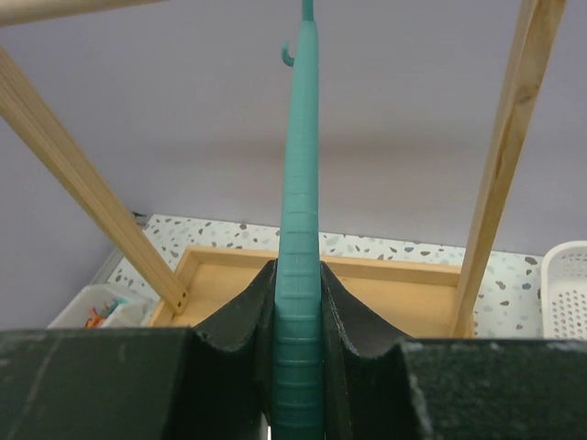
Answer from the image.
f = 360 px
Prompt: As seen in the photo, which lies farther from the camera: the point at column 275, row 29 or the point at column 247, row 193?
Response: The point at column 247, row 193

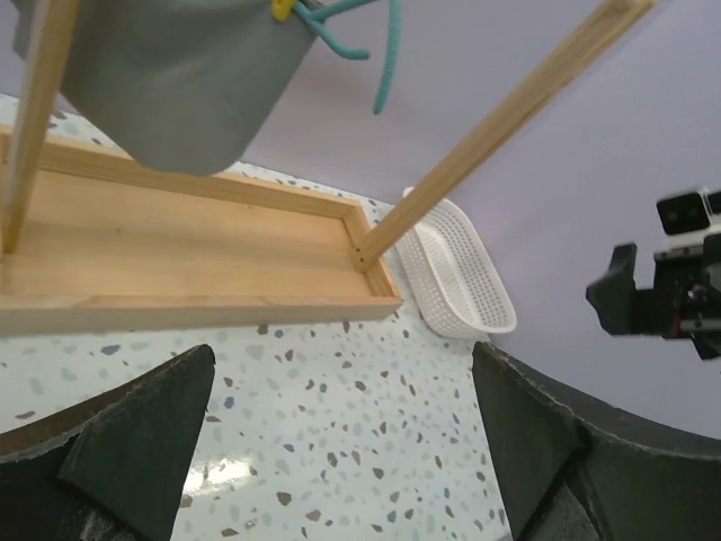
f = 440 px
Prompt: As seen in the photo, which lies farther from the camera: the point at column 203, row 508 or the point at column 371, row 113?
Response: The point at column 371, row 113

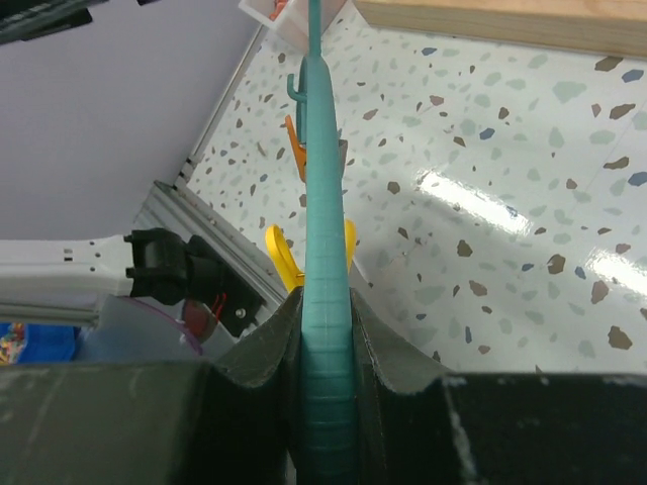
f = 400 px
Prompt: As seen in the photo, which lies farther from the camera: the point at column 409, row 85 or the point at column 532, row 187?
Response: The point at column 409, row 85

